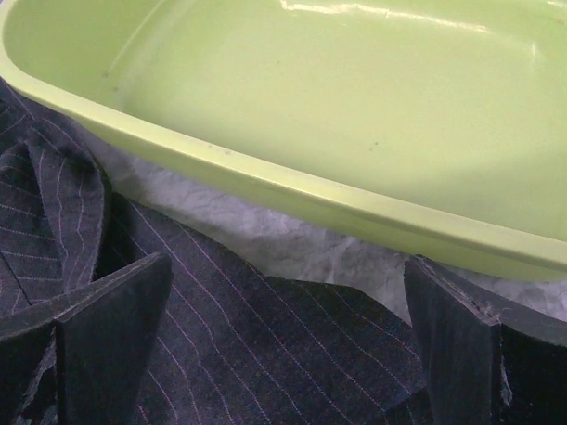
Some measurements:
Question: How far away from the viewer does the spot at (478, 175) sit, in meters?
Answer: 0.23

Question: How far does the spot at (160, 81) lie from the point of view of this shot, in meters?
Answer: 0.29

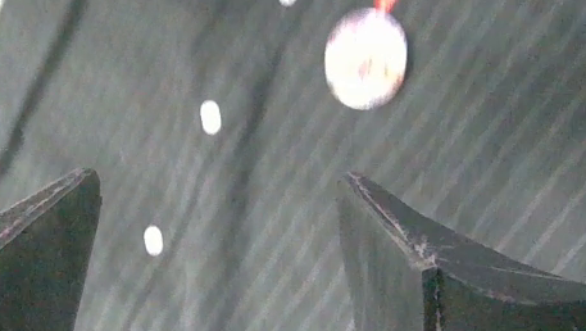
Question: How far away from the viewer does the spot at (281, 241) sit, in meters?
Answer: 0.31

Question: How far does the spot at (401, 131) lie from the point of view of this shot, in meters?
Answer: 0.28

